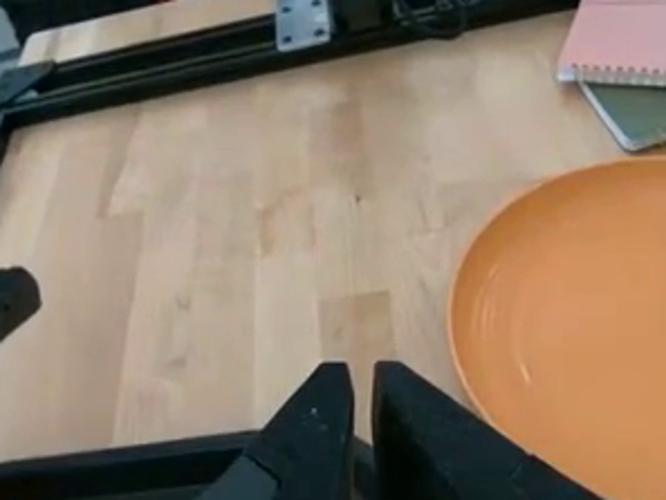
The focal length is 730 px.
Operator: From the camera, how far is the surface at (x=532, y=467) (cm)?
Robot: I'd say 7.1 cm.
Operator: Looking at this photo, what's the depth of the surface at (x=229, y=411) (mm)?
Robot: Approximately 471 mm.
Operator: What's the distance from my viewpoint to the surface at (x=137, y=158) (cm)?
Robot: It's about 67.7 cm away.
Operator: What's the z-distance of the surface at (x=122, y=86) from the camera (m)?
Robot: Estimated at 0.738 m.
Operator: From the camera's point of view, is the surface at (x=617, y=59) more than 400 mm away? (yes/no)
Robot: yes
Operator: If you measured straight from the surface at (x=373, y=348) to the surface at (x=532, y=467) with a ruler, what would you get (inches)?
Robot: It's about 16.3 in.
